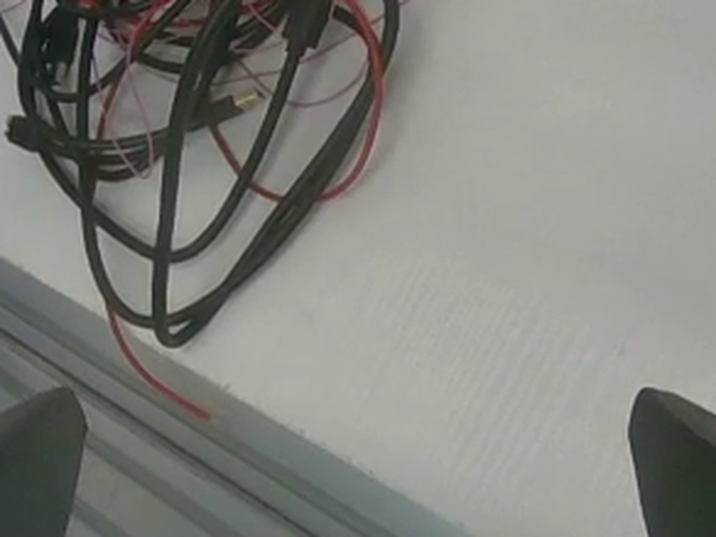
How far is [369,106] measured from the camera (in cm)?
42.1

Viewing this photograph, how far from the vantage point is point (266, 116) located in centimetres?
44.3

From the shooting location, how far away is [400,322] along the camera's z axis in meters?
0.402

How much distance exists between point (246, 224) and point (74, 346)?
0.111 m

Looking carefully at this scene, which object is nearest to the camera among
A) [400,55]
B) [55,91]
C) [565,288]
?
[565,288]

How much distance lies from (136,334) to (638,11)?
26.9cm

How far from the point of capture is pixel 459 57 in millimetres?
424

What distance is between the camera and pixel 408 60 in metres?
0.435

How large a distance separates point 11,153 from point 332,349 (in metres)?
0.242

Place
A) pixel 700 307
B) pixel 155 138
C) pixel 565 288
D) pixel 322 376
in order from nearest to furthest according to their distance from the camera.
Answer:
pixel 700 307, pixel 565 288, pixel 322 376, pixel 155 138

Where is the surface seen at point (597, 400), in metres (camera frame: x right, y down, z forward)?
(0.090, 0.050, 0.357)

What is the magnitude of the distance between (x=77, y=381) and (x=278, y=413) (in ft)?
0.387

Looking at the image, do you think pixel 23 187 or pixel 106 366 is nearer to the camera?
pixel 106 366

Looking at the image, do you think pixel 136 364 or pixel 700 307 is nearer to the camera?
pixel 700 307

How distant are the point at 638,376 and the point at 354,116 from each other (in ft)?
0.539

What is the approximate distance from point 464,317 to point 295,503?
106 millimetres

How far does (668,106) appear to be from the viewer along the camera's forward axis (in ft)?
1.233

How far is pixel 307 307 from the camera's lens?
1.389 ft

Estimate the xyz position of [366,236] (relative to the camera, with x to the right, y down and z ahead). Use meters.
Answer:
(0.004, -0.014, 0.420)

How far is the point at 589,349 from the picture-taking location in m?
0.363

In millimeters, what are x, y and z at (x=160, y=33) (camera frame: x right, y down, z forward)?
(-98, -116, 476)

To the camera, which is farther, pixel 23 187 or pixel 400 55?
pixel 23 187

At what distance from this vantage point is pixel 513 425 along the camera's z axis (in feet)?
1.209
